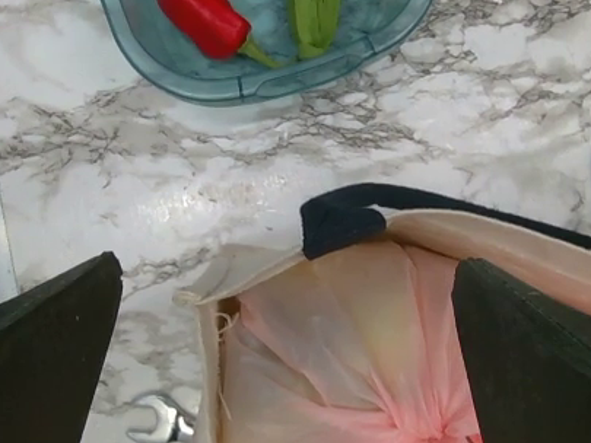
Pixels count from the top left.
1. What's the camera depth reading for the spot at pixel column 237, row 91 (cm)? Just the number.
40.9
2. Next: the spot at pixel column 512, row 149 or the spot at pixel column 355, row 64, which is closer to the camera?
spot at pixel column 355, row 64
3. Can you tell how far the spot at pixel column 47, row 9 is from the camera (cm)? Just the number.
49.3
